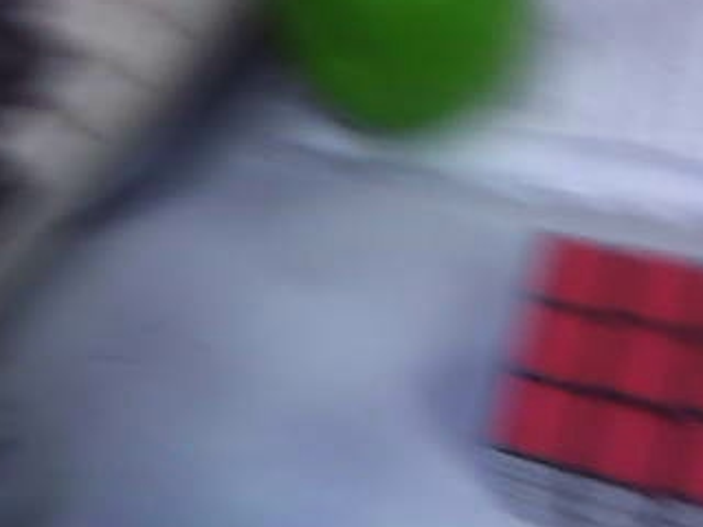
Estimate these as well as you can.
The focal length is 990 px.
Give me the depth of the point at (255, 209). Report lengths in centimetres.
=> About 34 centimetres
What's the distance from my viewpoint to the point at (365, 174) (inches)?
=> About 13 inches
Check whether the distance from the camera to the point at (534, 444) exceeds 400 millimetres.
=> No
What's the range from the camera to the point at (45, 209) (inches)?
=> About 12 inches
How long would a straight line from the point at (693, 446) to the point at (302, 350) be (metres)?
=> About 0.13 metres
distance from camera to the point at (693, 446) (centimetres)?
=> About 21 centimetres
